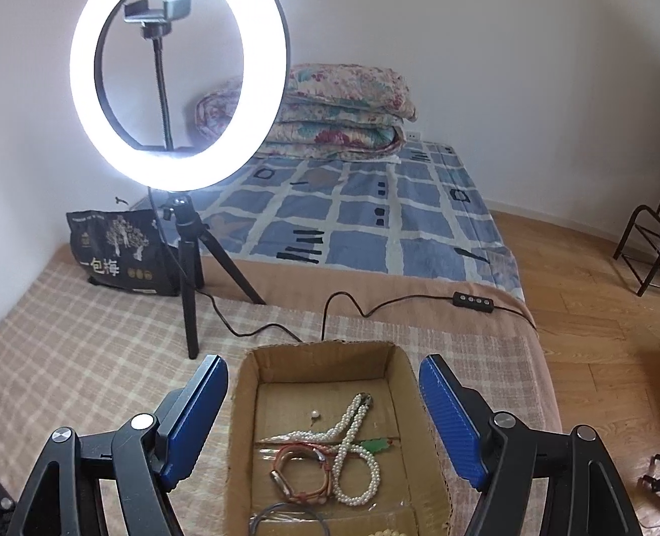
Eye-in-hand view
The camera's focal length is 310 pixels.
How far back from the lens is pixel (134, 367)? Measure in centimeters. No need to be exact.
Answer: 34
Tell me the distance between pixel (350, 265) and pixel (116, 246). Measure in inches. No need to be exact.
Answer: 16
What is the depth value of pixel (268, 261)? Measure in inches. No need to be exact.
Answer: 21
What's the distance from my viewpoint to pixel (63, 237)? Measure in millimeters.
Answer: 536
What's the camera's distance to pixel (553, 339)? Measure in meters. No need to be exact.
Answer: 0.80
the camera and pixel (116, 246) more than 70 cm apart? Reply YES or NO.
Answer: NO.
